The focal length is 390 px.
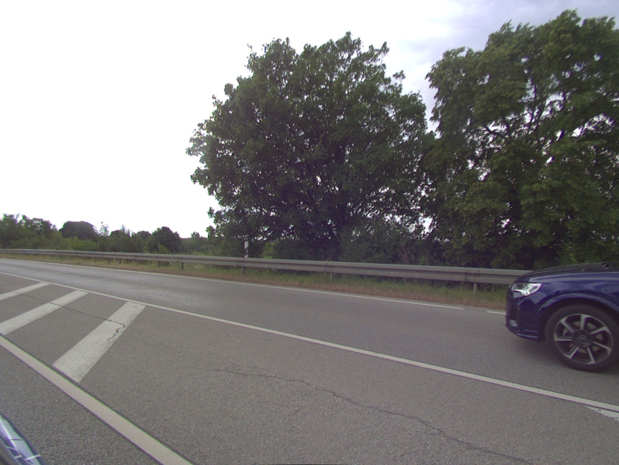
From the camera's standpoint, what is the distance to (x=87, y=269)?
19150 millimetres

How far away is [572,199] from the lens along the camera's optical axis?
1012cm

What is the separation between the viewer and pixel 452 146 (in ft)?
44.0

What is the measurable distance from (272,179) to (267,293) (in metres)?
6.55

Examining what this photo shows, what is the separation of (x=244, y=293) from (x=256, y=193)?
611cm

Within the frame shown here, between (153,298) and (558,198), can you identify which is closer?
(153,298)

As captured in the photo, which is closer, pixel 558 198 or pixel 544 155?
pixel 558 198

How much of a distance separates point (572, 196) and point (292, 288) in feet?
25.6

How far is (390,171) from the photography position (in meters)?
17.0

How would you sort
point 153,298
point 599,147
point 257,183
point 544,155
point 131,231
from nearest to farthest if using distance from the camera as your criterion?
point 153,298
point 544,155
point 599,147
point 257,183
point 131,231

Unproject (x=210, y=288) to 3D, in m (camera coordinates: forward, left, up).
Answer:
(11.27, 2.89, -1.59)

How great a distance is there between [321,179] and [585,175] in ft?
32.2

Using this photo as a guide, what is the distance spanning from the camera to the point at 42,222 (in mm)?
52056

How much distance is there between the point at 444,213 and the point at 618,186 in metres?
4.77

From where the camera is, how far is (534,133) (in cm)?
1143

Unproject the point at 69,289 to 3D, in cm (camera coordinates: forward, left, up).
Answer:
(1135, 708, -164)

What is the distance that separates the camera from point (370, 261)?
12.3 metres

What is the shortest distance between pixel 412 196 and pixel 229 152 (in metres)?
8.02

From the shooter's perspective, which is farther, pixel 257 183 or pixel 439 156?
pixel 257 183

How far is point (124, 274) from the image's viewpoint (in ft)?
52.9

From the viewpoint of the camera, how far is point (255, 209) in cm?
1639

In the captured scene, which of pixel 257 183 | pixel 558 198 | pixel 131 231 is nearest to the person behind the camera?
pixel 558 198

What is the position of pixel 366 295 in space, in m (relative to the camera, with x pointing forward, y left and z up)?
(9.45, -1.40, -1.48)
